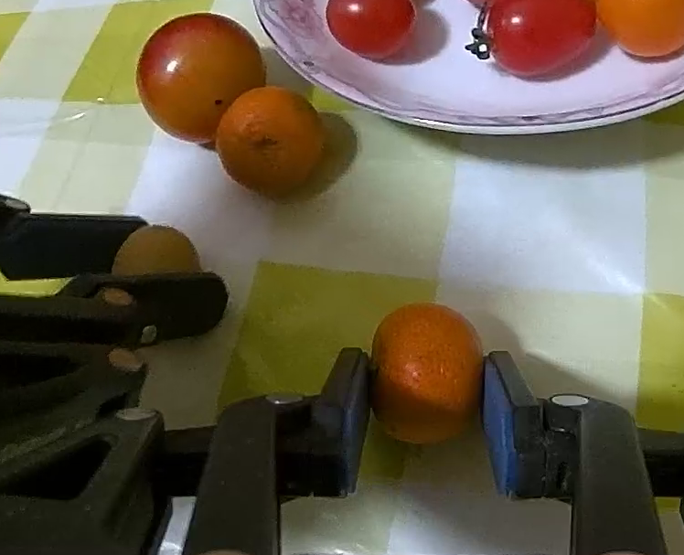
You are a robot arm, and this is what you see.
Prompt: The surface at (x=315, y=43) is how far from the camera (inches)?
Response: 8.1

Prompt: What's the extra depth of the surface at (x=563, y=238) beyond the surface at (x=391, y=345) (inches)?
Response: 1.7

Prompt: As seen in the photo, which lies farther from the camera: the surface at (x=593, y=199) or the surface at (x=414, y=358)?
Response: surface at (x=593, y=199)

